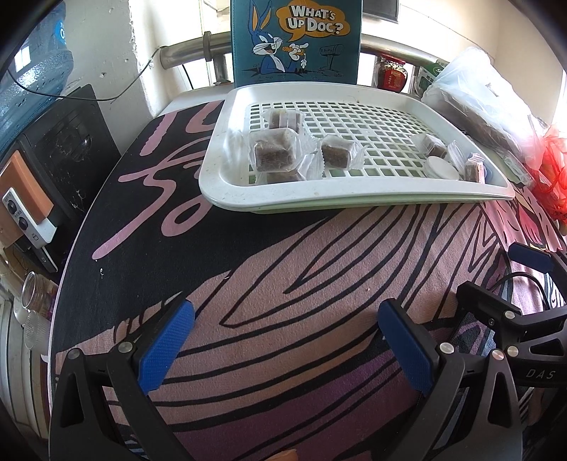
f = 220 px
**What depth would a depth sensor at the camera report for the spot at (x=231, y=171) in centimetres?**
15.2 centimetres

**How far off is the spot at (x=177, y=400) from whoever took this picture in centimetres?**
8.0 centimetres

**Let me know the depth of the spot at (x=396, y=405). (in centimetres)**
7.7 centimetres

